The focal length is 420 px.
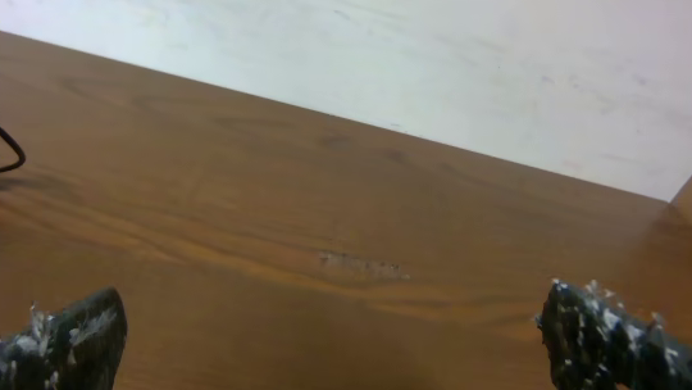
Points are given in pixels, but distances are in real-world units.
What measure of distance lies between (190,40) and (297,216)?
318mm

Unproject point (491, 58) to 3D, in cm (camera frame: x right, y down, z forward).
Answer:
(18.9, -17.8, 54.4)

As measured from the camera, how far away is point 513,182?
565mm

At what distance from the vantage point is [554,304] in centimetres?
9.4

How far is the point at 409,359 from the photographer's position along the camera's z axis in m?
0.292

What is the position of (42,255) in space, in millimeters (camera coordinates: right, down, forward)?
(-211, 42, 279)

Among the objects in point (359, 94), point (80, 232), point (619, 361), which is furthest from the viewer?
point (359, 94)

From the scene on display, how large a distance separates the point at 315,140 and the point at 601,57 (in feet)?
1.259

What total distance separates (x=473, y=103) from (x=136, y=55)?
47.0cm

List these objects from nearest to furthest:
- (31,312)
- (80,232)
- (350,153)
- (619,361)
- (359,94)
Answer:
(619,361)
(31,312)
(80,232)
(350,153)
(359,94)

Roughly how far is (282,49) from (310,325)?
38.3 cm

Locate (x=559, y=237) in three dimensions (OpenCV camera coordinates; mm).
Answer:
(239, 48, 479)

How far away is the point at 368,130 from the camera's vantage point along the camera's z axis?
1.908ft

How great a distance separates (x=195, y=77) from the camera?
567mm

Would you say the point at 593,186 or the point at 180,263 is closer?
the point at 180,263

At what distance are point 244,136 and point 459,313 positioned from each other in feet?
0.989

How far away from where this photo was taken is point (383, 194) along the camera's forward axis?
1.497 feet

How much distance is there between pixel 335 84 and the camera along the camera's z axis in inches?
22.28

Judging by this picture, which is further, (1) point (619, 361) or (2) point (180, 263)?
(2) point (180, 263)

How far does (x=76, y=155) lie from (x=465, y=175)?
0.442m

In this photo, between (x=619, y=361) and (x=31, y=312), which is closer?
(x=619, y=361)

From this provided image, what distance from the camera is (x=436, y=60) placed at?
1.792 feet

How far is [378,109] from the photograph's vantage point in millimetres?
584
